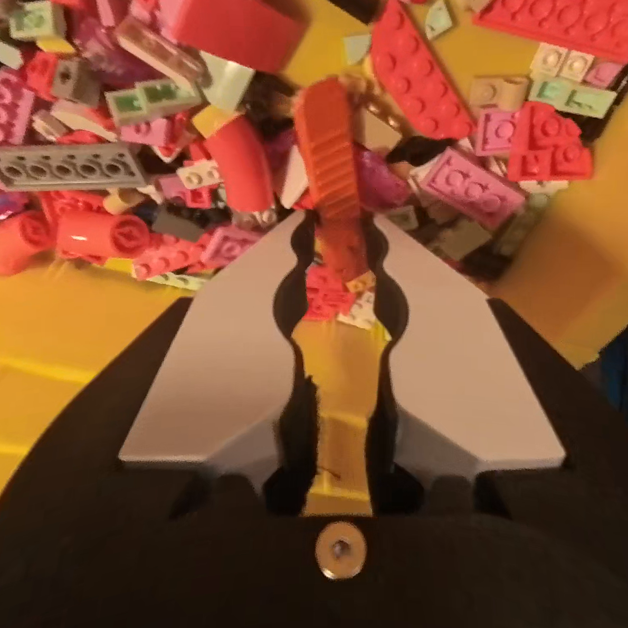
Would you say the point at [116, 304] lies more than 4 inches from where the camera is?
Answer: yep
The point at [243, 465] and the point at [623, 251]: which is further from the camera?
Answer: the point at [623, 251]
between the point at [131, 48] and the point at [125, 333] which is further from camera
Answer: the point at [125, 333]
So is the point at [358, 496] further from the camera than 4.3 inches, would you say?
Answer: yep
Give me the range from the camera to the point at [382, 456]. No need to be exact.
Answer: 6 inches
